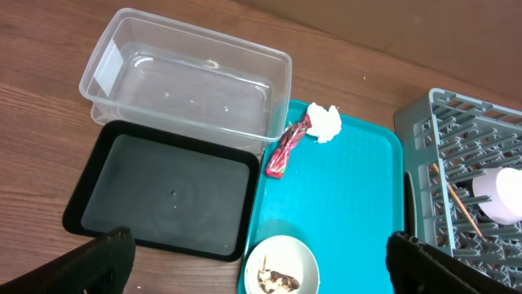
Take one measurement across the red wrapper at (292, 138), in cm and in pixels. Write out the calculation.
Real size ≈ 13.9 cm
Endpoints: (271, 176), (306, 114)
Size in the image = √((306 − 271)² + (176 − 114)²) = 71 px
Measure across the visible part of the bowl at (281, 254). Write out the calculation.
Real size ≈ 11.3 cm
Endpoints: (246, 264), (316, 264)
Size in the image = 316 − 246 = 70 px
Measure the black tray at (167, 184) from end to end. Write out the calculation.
Real size ≈ 27.1 cm
Endpoints: (82, 174), (250, 207)
Size in the image = √((250 − 82)² + (207 − 174)²) = 171 px
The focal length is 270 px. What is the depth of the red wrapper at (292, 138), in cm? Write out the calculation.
Distance from the camera = focal length × real size / size in the image = 270 × 13.9 / 71 = 52.9 cm
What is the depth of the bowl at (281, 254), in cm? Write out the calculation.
Distance from the camera = focal length × real size / size in the image = 270 × 11.3 / 70 = 43.6 cm
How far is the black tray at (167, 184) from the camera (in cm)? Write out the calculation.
Distance from the camera = focal length × real size / size in the image = 270 × 27.1 / 171 = 42.8 cm
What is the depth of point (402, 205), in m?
0.541
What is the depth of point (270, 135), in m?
0.477
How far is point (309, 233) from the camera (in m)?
0.487
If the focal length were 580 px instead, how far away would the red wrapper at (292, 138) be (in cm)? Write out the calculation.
Distance from the camera = focal length × real size / size in the image = 580 × 13.9 / 71 = 113.5 cm
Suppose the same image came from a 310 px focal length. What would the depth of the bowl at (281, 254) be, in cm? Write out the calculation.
Distance from the camera = focal length × real size / size in the image = 310 × 11.3 / 70 = 50.0 cm
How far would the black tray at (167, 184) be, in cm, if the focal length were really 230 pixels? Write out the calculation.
Distance from the camera = focal length × real size / size in the image = 230 × 27.1 / 171 = 36.5 cm
